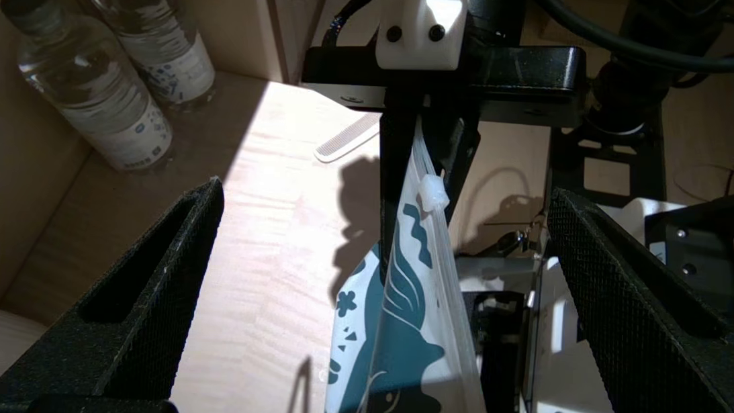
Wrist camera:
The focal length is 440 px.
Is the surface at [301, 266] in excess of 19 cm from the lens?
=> yes
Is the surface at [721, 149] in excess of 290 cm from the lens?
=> no
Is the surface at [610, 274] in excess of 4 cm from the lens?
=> yes
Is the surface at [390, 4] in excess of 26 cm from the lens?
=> no
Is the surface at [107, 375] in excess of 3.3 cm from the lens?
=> yes
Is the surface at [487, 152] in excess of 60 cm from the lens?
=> yes
